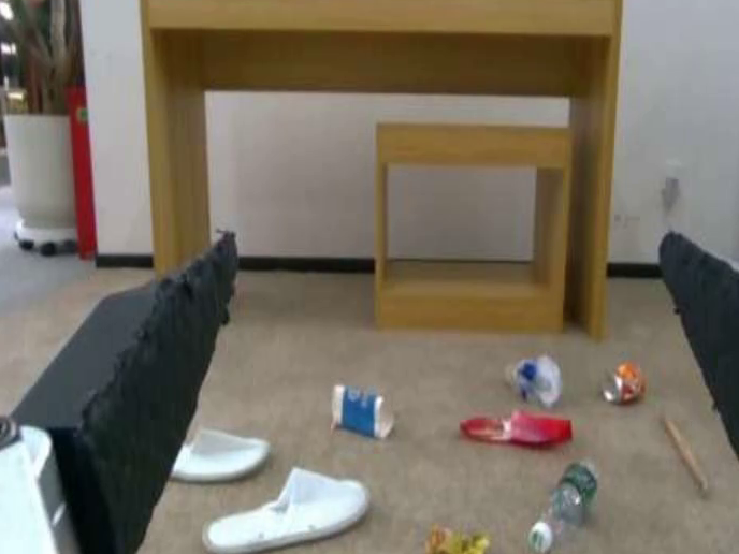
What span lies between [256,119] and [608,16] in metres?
1.37

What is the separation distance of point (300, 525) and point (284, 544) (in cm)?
3.1

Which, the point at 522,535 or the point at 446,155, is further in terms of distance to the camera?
the point at 446,155

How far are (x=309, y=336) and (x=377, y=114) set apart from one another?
85.7 centimetres

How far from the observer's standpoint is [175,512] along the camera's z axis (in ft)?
2.98

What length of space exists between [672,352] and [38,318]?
195.7 centimetres

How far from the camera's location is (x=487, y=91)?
180.5 centimetres

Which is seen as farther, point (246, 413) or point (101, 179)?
point (101, 179)

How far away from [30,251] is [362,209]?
1.59 meters

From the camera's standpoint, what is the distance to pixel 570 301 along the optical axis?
1703mm

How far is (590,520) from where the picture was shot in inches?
33.83

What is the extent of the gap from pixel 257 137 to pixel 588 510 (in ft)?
5.60

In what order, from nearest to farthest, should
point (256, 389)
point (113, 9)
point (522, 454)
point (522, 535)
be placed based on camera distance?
point (522, 535) → point (522, 454) → point (256, 389) → point (113, 9)

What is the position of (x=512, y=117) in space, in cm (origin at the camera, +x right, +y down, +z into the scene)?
(59.1, -49.3, 208.8)

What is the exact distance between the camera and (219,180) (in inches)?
86.80

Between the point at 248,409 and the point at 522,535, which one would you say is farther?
the point at 248,409

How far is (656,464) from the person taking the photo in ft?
3.25

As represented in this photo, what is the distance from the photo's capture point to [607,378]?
3.995 ft

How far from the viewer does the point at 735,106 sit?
1986 mm

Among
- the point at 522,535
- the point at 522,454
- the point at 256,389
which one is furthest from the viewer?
the point at 256,389

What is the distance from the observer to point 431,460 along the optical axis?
1023 mm

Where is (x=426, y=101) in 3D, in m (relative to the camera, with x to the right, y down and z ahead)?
(0.238, -0.541, 2.107)

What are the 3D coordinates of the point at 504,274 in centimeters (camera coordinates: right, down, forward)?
(47.2, -0.8, 179.0)
